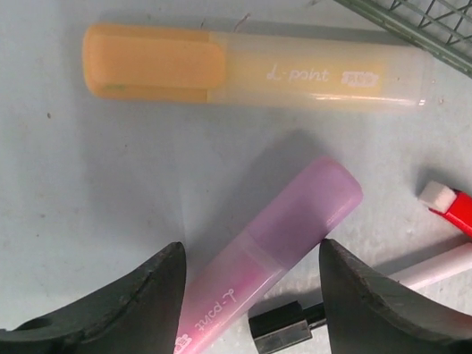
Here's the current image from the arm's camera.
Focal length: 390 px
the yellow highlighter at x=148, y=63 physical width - 22 millimeters.
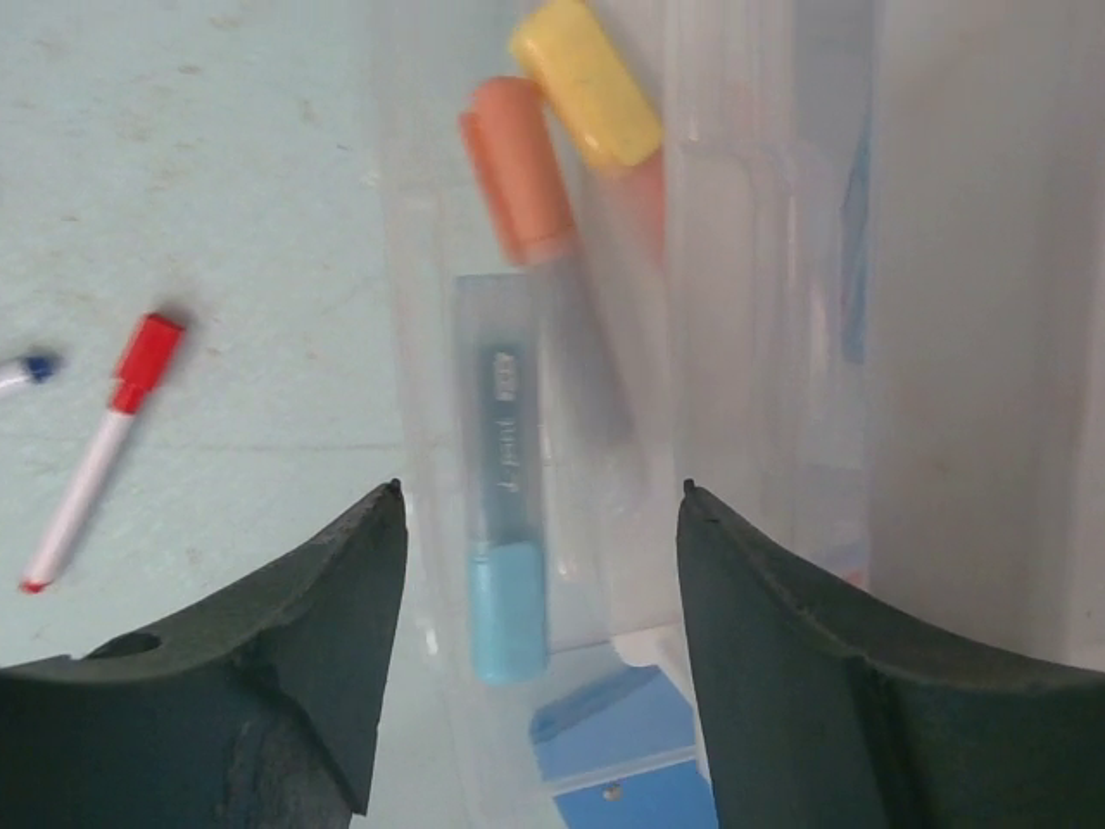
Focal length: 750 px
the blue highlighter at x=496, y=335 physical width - 21 millimeters.
